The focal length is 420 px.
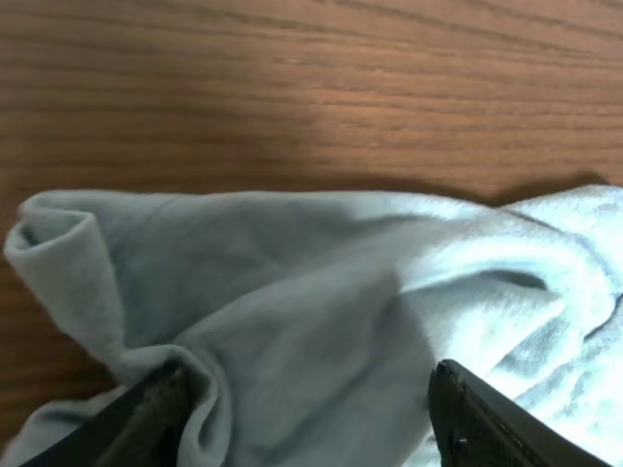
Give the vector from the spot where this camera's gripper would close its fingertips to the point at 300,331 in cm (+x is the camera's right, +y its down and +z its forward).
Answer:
(-0.2, -1.1, 0.5)

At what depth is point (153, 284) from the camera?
0.320 feet

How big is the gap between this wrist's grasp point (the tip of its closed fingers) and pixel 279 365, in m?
0.008

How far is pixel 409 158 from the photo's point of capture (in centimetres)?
13.3

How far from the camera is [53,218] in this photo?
9.0 centimetres

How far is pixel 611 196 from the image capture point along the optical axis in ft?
0.48

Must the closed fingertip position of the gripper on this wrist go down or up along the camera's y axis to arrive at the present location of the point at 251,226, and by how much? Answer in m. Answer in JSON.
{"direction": "up", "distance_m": 0.036}

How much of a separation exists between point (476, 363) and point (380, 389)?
30 millimetres

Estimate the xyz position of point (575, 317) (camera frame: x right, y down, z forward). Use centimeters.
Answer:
(8.5, 2.7, 13.4)

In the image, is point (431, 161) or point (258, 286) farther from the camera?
point (431, 161)

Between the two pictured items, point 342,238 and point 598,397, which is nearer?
point 342,238

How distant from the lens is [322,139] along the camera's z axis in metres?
0.12

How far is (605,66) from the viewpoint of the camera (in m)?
0.17

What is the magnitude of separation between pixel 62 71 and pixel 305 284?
0.08m

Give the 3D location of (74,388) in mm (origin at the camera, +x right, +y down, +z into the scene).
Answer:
(-53, 35, 93)

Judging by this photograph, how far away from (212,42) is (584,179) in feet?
0.46

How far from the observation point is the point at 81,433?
0.06 metres

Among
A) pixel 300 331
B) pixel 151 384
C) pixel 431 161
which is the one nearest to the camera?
pixel 151 384

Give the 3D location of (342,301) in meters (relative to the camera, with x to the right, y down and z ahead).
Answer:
(0.007, 0.017, 0.104)

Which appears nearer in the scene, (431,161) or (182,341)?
(182,341)

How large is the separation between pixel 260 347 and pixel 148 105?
68 mm

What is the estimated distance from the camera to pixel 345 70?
130mm

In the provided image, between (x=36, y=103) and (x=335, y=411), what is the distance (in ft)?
0.34

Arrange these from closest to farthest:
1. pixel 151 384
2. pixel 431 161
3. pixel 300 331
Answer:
pixel 151 384 < pixel 300 331 < pixel 431 161

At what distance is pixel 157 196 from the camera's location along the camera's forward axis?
98mm

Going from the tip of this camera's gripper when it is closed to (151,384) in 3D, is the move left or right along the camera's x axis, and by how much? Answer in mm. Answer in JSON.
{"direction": "left", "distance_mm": 29}

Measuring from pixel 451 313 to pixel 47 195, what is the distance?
10.3cm
